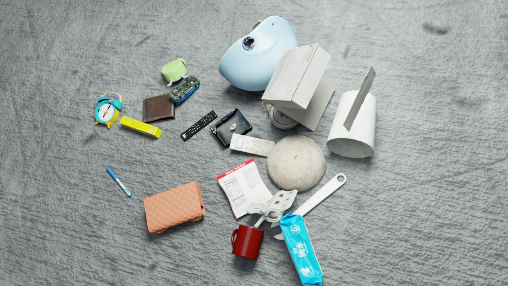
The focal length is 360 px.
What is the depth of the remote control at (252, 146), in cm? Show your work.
Edges: (230, 140), (271, 149)
Physical span across the view ~ 13.0 cm
Span in pixels = sqrt((271 - 230)**2 + (149 - 140)**2) = 42 px
Distance = focal length * physical span / span in pixels = 360 * 13.0 / 42 = 111.4 cm
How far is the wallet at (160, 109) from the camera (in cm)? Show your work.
Edges: (142, 108), (174, 108)
Physical span across the view ~ 11.2 cm
Span in pixels = 174 - 142 = 32 px
Distance = focal length * physical span / span in pixels = 360 * 11.2 / 32 = 126.0 cm
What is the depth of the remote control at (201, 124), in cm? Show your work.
Edges: (181, 138), (215, 113)
Physical span across the view ~ 14.2 cm
Span in pixels = sqrt((215 - 181)**2 + (138 - 113)**2) = 42 px
Distance = focal length * physical span / span in pixels = 360 * 14.2 / 42 = 121.7 cm
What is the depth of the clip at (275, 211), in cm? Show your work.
Edges: (247, 212), (297, 191)
Physical span across the view ~ 15.5 cm
Span in pixels = sqrt((297 - 247)**2 + (212 - 191)**2) = 54 px
Distance = focal length * physical span / span in pixels = 360 * 15.5 / 54 = 103.3 cm
